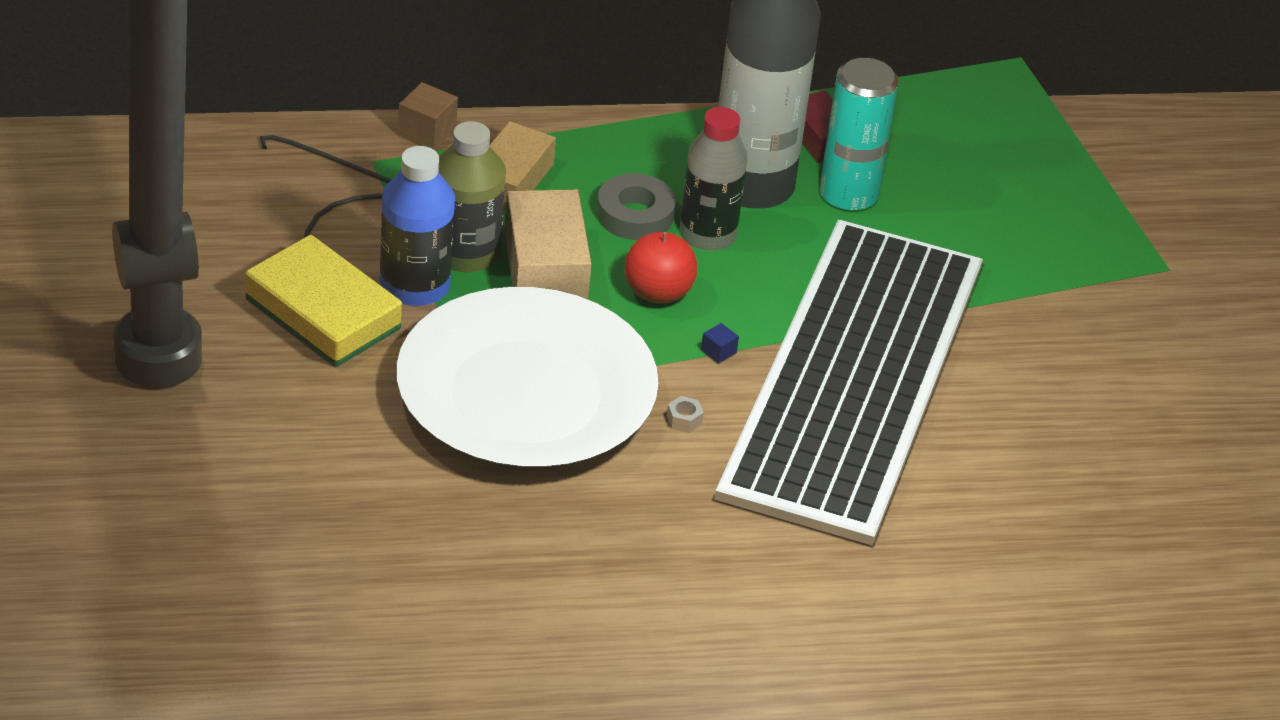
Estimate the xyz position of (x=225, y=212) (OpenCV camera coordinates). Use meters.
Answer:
(-0.354, -0.126, 2.713)

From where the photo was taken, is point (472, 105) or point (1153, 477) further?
point (472, 105)

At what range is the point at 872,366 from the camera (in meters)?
2.610

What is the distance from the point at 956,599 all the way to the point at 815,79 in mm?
1826

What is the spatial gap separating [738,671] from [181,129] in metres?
0.580

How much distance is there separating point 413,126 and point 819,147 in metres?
0.359

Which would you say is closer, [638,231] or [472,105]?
[638,231]

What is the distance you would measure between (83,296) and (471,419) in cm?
34.7

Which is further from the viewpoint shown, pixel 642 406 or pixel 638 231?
pixel 638 231

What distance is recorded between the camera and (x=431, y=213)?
101.71 inches

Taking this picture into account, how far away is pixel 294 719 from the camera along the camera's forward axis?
2.307 m

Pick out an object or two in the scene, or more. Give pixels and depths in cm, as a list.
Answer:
- box [547, 241]: 264.9 cm
- cube [427, 116]: 277.4 cm

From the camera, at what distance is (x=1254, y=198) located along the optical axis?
2841 mm

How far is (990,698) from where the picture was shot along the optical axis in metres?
2.377

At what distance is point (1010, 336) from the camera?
105.42 inches

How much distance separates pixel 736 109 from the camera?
2711 millimetres

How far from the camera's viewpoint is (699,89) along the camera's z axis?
415.2 centimetres

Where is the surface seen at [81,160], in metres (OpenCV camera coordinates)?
(-0.483, -0.172, 2.748)
